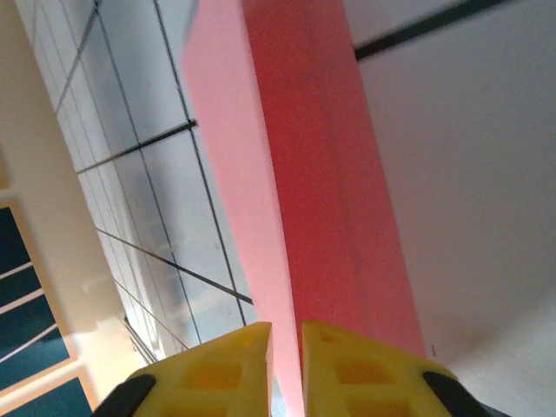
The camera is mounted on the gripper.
In terms of distance from the camera, does the point at (151, 21) exceed the point at (356, 362)? Return JSON.

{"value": true}

Please compute the straight-line distance between the point at (151, 21) and the point at (356, 362). Measure in metres. Return JSON.

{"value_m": 0.189}

If I'm looking through this camera, how far away is the point at (493, 58) in metres? Return JSON.

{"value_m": 0.067}

Find the depth of the point at (537, 253). Measure in metres. Return JSON.

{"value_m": 0.071}

distance from the point at (537, 253) to the point at (340, 355) in metres? Return JSON.

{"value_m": 0.047}

